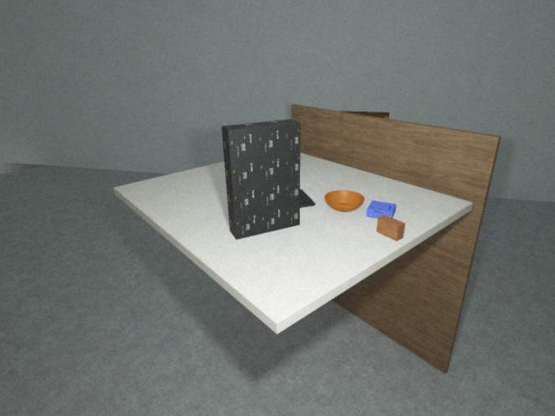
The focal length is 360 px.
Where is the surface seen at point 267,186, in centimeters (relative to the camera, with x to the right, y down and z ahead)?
(-2.8, -5.8, 96.9)

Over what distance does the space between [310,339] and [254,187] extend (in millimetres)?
1097

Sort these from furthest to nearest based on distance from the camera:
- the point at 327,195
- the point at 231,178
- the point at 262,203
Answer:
the point at 327,195 > the point at 262,203 > the point at 231,178

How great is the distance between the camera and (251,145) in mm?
904

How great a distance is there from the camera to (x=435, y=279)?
4.829ft

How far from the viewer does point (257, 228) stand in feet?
3.298

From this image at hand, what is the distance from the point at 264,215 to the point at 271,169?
0.135m

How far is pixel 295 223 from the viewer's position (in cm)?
105.5

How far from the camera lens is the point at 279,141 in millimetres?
933

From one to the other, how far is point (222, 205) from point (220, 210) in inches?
1.83

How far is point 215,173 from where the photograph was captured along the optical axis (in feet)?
4.952

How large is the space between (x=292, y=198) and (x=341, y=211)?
0.199m

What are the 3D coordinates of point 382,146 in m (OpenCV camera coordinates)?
(0.438, -0.259, 1.482)

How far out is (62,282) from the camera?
2.241 meters

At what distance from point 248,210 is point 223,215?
0.621 feet

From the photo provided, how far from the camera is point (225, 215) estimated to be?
1.137 metres

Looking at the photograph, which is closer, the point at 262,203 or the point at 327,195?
the point at 262,203

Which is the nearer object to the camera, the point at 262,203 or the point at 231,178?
the point at 231,178

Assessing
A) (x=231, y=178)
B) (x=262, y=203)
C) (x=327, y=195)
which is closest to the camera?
(x=231, y=178)

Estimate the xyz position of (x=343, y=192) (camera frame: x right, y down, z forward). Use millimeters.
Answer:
(223, -52, 1207)

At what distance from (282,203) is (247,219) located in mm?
109

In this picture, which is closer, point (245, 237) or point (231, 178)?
point (231, 178)

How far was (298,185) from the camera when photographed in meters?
1.011
